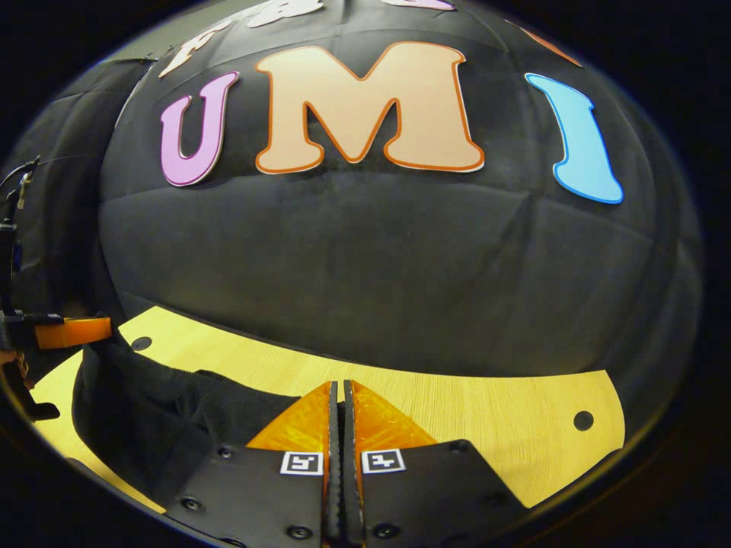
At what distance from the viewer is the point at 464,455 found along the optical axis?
55mm

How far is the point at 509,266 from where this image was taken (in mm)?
347

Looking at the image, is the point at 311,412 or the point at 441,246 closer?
the point at 311,412

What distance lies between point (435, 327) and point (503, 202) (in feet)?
0.822

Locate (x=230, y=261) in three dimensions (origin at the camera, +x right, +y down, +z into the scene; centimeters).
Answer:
(-25.1, -3.2, 42.4)

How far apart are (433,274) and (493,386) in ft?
0.840

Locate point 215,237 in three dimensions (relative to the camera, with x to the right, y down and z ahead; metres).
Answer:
(-0.281, -0.086, 0.416)

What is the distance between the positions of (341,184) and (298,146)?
0.103 metres

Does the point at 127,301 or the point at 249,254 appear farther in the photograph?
the point at 127,301

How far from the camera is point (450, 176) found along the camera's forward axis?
320mm

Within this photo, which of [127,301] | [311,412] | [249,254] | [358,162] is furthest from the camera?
[127,301]

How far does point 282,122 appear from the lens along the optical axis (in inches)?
12.86

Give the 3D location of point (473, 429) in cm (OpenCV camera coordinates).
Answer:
(16.6, 24.4, 27.0)

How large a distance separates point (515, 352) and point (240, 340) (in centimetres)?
53.7

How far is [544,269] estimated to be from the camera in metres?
0.337

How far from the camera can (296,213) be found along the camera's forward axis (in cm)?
37.4

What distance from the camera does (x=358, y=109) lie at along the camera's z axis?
11.96 inches

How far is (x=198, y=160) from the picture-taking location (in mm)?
377

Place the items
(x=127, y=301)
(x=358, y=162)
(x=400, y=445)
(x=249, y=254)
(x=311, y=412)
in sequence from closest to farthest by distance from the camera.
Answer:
(x=400, y=445) < (x=311, y=412) < (x=358, y=162) < (x=249, y=254) < (x=127, y=301)

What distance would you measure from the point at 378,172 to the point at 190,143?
0.416 meters

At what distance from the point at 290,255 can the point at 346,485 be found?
0.384 metres

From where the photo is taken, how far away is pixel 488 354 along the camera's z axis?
0.397 m

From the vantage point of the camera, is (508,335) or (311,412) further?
(508,335)
